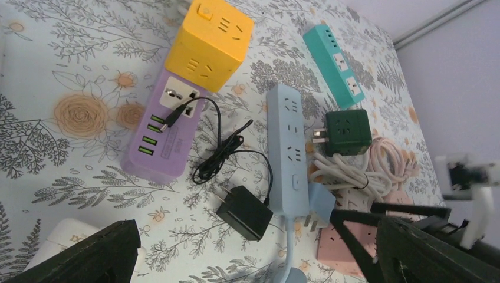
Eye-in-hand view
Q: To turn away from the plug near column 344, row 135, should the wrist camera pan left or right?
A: left
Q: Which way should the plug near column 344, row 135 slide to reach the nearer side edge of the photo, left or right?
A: right
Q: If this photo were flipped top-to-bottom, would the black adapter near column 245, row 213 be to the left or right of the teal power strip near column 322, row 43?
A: left
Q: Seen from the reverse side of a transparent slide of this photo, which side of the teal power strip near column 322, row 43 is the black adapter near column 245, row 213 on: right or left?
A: right
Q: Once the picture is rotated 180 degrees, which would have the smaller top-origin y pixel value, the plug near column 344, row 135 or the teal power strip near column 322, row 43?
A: the plug
